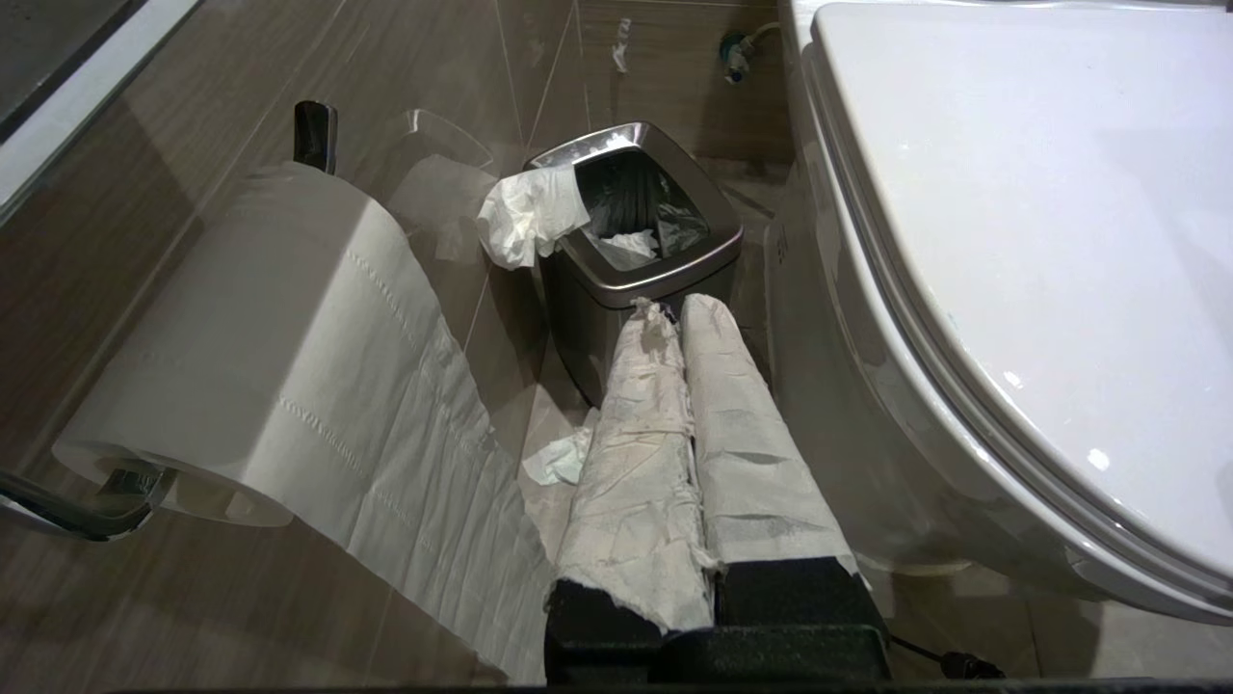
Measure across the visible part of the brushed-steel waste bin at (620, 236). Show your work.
True span ≈ 21.7 cm
Endpoints: (545, 297), (702, 171)
Span in pixels = √((702 - 545)² + (297 - 171)²) = 201 px
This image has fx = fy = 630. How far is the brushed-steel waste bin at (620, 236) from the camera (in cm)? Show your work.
Distance from the camera = focal length × true span / span in pixels = 630 × 21.7 / 201 = 68.0 cm
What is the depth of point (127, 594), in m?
0.235
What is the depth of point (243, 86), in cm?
26.3
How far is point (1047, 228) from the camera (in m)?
0.397
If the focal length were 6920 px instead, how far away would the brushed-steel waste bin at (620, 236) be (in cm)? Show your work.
Distance from the camera = focal length × true span / span in pixels = 6920 × 21.7 / 201 = 747.1 cm
